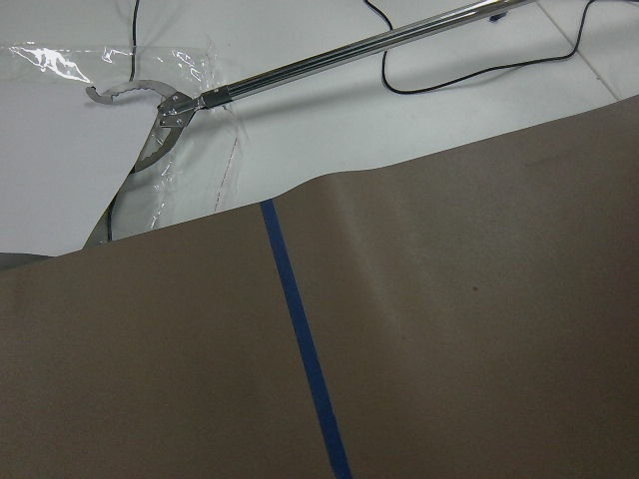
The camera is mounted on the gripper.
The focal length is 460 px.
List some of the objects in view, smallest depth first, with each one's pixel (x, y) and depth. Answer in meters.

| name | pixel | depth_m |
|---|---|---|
| blue tape strip | [333, 444] | 0.277 |
| white paper sheet | [65, 155] | 0.498 |
| clear plastic sheet | [198, 178] | 0.505 |
| metal reacher grabber | [176, 111] | 0.522 |

